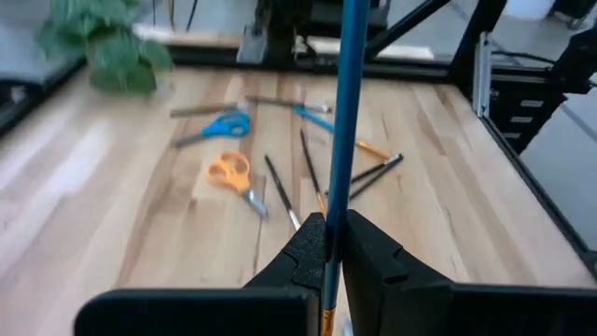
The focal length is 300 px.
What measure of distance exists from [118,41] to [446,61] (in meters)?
0.617

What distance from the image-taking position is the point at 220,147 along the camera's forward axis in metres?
0.429

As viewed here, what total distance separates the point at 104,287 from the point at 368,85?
0.517 m

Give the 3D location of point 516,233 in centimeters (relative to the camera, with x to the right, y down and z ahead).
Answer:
(25.7, 7.5, 35.8)

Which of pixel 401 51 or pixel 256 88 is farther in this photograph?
pixel 401 51

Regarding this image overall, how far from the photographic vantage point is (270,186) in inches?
15.09

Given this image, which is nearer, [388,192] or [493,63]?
[388,192]

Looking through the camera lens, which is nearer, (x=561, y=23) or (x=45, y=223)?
(x=45, y=223)

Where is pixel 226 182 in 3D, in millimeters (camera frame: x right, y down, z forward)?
(-93, 14, 376)

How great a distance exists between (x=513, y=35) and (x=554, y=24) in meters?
0.825

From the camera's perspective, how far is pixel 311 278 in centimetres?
6.1

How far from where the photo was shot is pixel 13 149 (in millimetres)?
396

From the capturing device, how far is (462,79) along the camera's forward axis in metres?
0.594

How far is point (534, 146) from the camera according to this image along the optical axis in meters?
1.916

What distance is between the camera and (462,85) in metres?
0.597

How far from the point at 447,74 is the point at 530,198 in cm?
31.0

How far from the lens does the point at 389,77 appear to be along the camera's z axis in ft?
1.985
